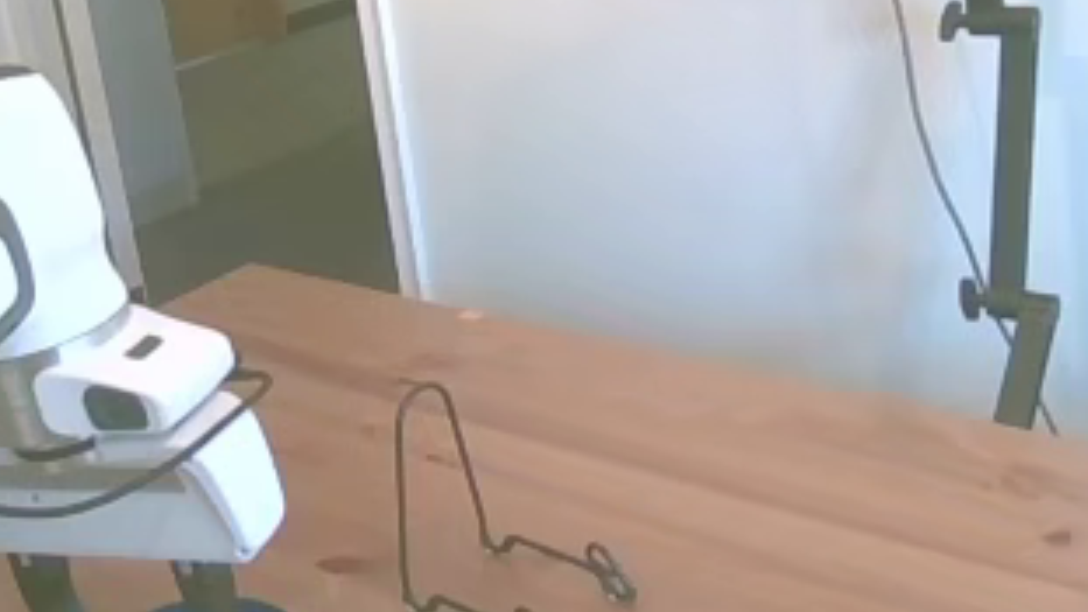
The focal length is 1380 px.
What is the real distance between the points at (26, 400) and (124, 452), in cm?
5.2
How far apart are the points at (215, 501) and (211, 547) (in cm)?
3.1
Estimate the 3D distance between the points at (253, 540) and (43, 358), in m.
0.13
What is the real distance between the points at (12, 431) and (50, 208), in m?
0.11
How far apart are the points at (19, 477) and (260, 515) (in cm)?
13.4
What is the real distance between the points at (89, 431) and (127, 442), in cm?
1.8
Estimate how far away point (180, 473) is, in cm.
65.5
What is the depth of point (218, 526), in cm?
65.6
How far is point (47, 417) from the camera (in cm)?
64.4
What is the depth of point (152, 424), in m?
0.63
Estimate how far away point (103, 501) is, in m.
0.68
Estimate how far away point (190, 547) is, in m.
0.67
